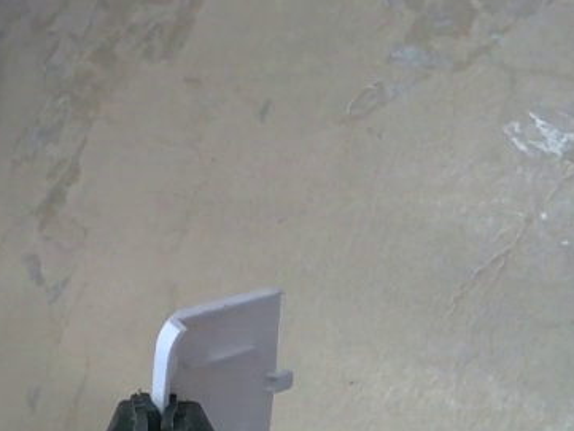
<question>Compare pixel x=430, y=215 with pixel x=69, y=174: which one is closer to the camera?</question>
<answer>pixel x=430, y=215</answer>
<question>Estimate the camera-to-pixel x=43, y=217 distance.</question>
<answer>476 mm</answer>
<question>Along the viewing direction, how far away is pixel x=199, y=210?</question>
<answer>360 mm</answer>
